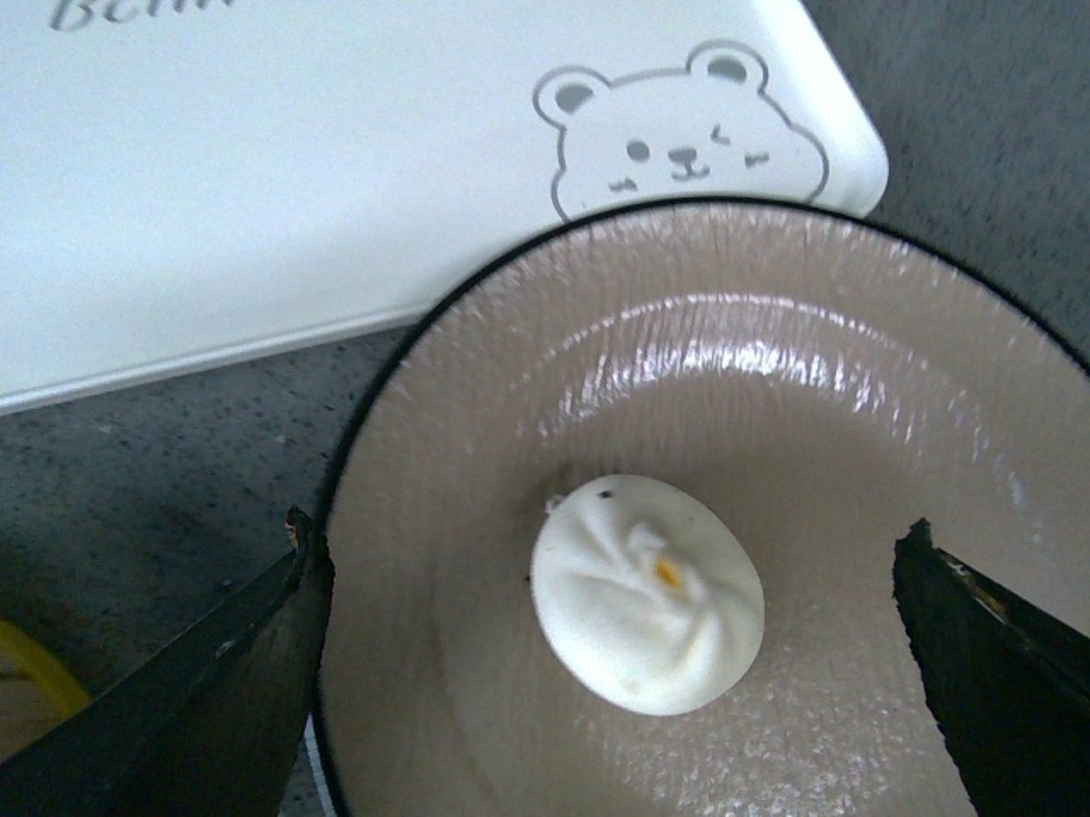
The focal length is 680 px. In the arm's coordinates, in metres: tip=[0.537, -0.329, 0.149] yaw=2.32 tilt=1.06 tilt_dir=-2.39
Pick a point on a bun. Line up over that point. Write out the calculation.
Bun: pixel (648, 593)
Spot straight below the gripper: (576, 650)
Error right in the image ≈ 0.016 m
Error up in the image ≈ 0.011 m
Image right, in the arm's axes = (cos(yaw), sin(yaw)) = (cos(2.32), sin(2.32)) = (-0.681, 0.732)
Image up, in the arm's axes = (-sin(yaw), cos(yaw)) = (-0.732, -0.681)
Move = error right · image right + error up · image up = 0.016 · (-0.681, 0.732) + 0.011 · (-0.732, -0.681) = (-0.019, 0.004) m
Target = tip + move = (0.537, -0.329) + (-0.019, 0.004) = (0.518, -0.325) m
Distance to move = √((-0.019)² + 0.004²) = 0.019 m
Lined up before the move (within 0.02 m)? 0.019 < 0.02, so yes
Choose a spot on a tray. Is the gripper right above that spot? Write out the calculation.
Tray: pixel (343, 189)
Spot straight below the gripper: (576, 650)
Error right in the image ≈ -0.085 m
Error up in the image ≈ 0.167 m
Image right, in the arm's axes = (cos(yaw), sin(yaw)) = (cos(2.32), sin(2.32)) = (-0.681, 0.732)
Image up, in the arm's axes = (-sin(yaw), cos(yaw)) = (-0.732, -0.681)
Move = error right · image right + error up · image up = -0.085 · (-0.681, 0.732) + 0.167 · (-0.732, -0.681) = (-0.064, -0.176) m
Target = tip + move = (0.537, -0.329) + (-0.064, -0.176) = (0.473, -0.505) m
Distance to move = √((-0.064)² + (-0.176)²) = 0.187 m
Lined up (within 0.02 m)? 0.187 ≥ 0.02, so no
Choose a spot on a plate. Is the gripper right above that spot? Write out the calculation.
Plate: pixel (801, 341)
Spot straight below the gripper: (576, 650)
Error right in the image ≈ 0.065 m
Error up in the image ≈ 0.086 m
Image right, in the arm's axes = (cos(yaw), sin(yaw)) = (cos(2.32), sin(2.32)) = (-0.681, 0.732)
Image up, in the arm's axes = (-sin(yaw), cos(yaw)) = (-0.732, -0.681)
Move = error right · image right + error up · image up = 0.065 · (-0.681, 0.732) + 0.086 · (-0.732, -0.681) = (-0.107, -0.011) m
Target = tip + move = (0.537, -0.329) + (-0.107, -0.011) = (0.430, -0.340) m
Distance to move = √((-0.107)² + (-0.011)²) = 0.108 m
Lined up (within 0.02 m)? 0.108 ≥ 0.02, so no
